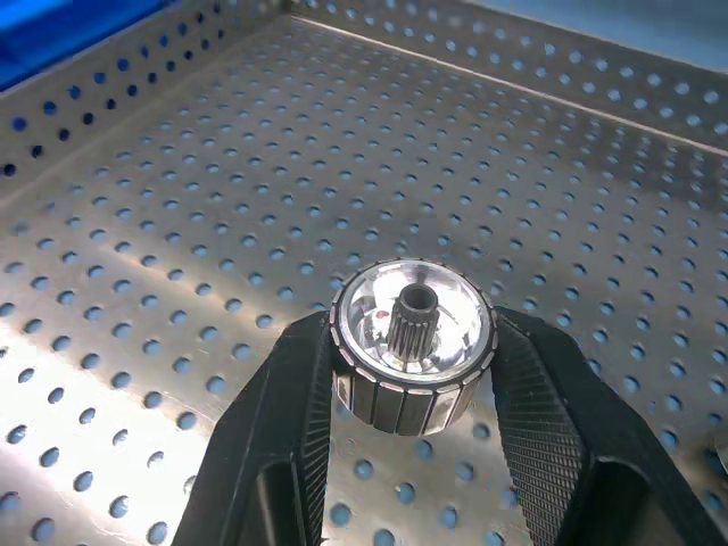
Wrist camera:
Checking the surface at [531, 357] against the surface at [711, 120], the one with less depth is the surface at [531, 357].
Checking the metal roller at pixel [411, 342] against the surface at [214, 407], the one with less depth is the metal roller at pixel [411, 342].
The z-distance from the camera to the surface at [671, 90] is 0.277 metres.
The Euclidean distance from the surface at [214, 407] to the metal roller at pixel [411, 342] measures 0.109 metres.
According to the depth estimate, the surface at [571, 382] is 0.069 metres from the camera.
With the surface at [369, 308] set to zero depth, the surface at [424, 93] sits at 0.204 metres.
